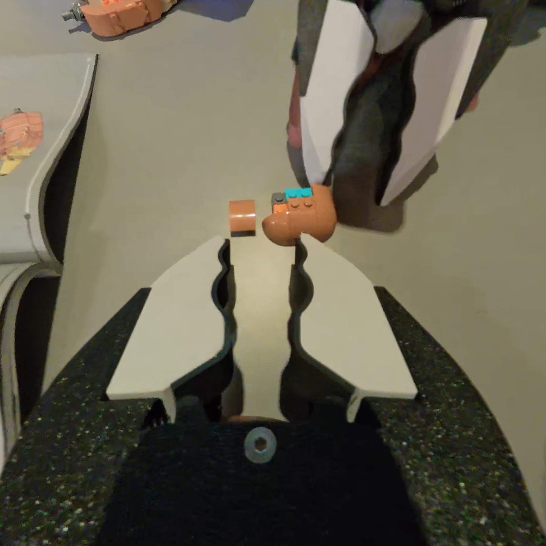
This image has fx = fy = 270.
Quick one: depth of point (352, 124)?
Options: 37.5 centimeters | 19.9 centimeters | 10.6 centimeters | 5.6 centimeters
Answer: 19.9 centimeters
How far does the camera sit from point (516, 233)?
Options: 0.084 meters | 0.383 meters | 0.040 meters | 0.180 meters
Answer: 0.180 meters
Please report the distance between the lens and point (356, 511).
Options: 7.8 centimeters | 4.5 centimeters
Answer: 4.5 centimeters
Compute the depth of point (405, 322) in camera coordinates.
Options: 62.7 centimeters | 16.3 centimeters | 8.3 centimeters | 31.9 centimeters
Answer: 8.3 centimeters
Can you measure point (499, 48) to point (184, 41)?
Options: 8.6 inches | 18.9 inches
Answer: 8.6 inches
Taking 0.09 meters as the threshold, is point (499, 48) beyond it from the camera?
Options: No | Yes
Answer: Yes
